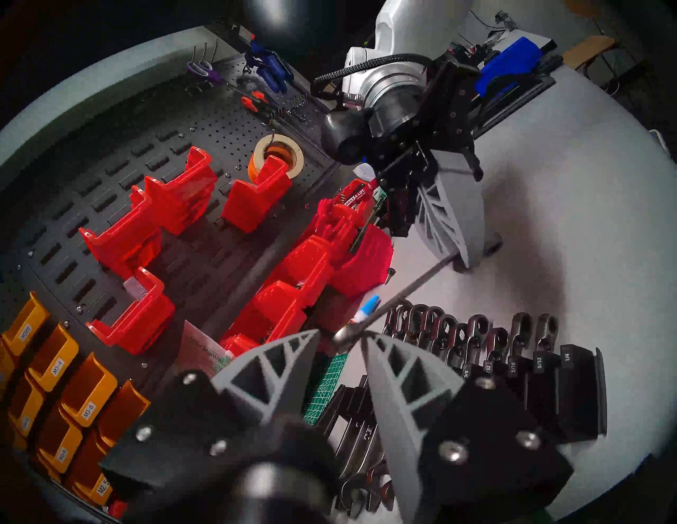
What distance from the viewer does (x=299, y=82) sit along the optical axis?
2.835 feet

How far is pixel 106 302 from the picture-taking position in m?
0.392

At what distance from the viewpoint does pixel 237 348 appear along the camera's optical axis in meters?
0.338

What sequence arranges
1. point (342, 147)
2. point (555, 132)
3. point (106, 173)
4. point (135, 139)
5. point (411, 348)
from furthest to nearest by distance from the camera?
point (135, 139), point (106, 173), point (555, 132), point (342, 147), point (411, 348)

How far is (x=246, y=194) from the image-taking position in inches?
18.18

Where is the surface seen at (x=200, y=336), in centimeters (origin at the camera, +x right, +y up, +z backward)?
(-19.7, -10.6, -35.3)

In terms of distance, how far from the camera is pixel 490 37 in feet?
5.091

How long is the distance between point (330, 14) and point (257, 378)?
2.800 feet

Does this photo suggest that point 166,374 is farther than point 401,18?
Yes

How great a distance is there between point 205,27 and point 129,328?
112.2 cm

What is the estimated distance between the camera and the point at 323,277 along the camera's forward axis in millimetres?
440

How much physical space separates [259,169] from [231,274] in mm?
242

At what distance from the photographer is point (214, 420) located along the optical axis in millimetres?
60

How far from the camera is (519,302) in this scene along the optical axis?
0.217 meters

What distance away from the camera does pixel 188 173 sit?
390 millimetres

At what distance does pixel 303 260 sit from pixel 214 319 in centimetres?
21.3

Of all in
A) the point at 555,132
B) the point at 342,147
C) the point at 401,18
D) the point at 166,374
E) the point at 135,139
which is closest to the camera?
the point at 342,147

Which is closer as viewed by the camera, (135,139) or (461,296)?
(461,296)

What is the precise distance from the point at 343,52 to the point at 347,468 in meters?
0.861

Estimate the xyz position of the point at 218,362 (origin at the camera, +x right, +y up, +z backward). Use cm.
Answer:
(-17.3, -14.5, -35.7)

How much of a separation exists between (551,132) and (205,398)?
51.7 cm

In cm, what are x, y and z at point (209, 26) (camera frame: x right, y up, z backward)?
(-48.6, 89.5, -77.6)

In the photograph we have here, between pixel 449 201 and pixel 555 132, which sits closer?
pixel 449 201
